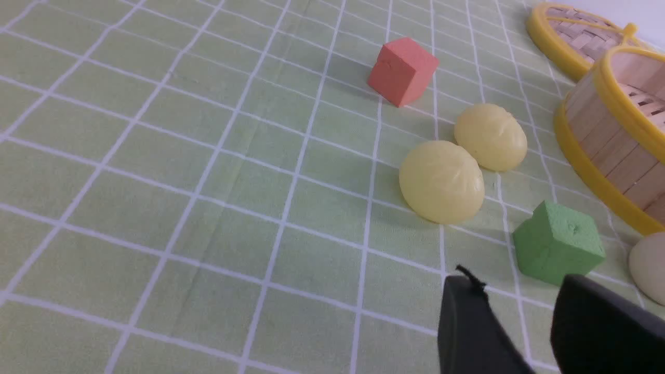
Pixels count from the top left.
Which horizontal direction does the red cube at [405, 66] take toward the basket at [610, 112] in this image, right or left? right
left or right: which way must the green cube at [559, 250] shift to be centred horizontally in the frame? left
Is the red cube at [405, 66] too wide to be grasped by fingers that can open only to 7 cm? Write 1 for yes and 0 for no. 0
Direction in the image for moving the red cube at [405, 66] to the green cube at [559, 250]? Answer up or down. down
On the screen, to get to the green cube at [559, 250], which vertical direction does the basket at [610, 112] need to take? down
